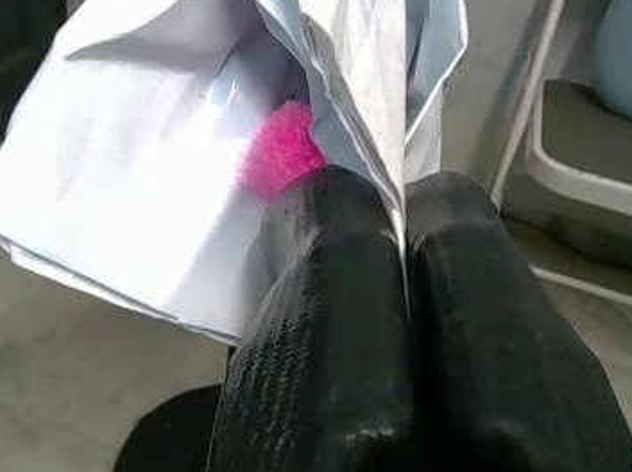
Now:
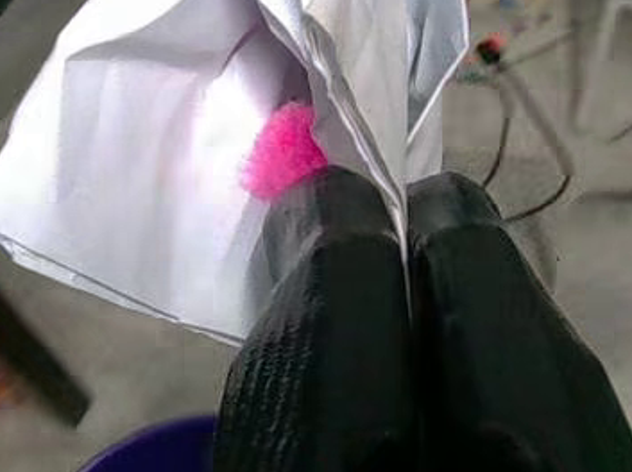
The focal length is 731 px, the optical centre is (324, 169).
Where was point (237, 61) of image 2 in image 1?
moved
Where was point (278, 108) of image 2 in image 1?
moved
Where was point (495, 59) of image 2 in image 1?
hidden
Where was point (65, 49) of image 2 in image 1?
on the gripper
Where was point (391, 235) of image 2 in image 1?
on the gripper
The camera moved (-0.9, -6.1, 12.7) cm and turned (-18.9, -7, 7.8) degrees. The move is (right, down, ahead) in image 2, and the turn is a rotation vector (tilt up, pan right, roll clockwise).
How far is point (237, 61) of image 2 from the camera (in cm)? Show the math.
In image 1: it moved, so can't triangulate
Estimated depth ≈ 12.1 cm
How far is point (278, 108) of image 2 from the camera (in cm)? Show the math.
In image 1: it moved, so can't triangulate
Estimated depth ≈ 12.0 cm
